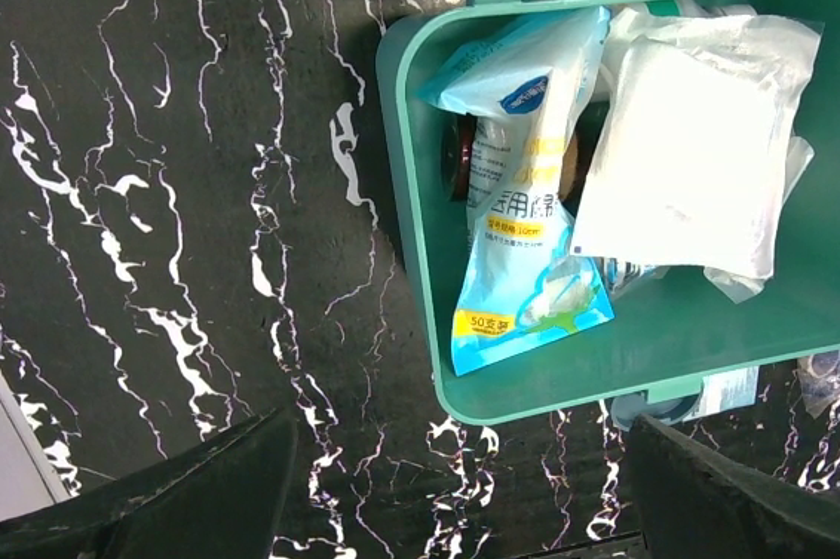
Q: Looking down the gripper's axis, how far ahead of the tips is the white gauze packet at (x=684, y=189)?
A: 13.0 cm along the approach axis.
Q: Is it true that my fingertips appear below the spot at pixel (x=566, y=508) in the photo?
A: No.
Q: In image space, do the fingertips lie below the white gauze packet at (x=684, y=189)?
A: Yes.
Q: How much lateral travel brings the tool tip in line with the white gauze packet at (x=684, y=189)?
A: My estimate is 9.5 cm right.
